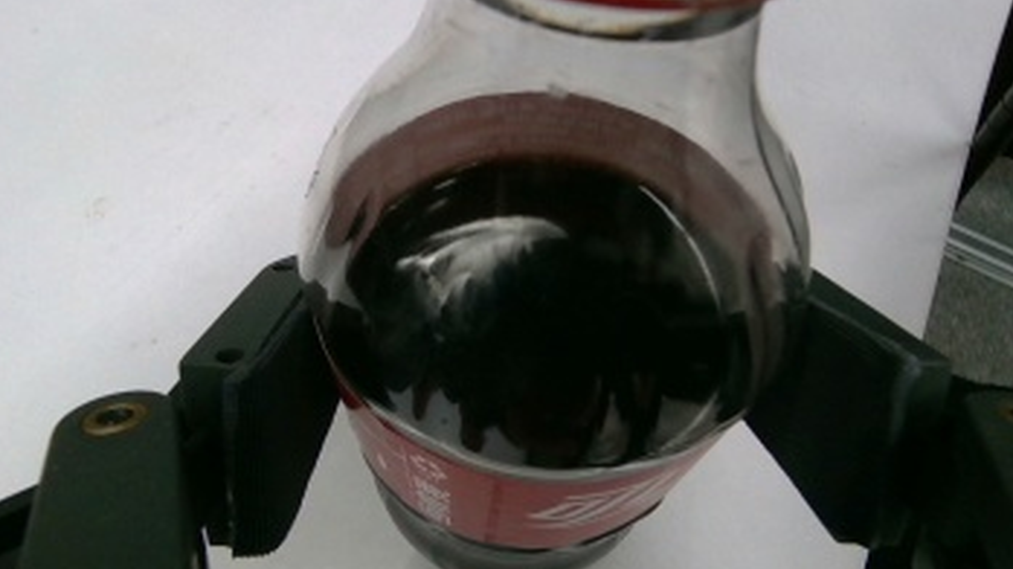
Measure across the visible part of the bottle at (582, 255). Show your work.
Actual size: about 6.6 cm
Edge pixels: (306, 226), (805, 279)
Size in pixels = sqrt((805 - 306)^2 + (279 - 226)^2) = 502 px
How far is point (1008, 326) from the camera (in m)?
0.95
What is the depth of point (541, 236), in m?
0.07
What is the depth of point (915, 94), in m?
0.28
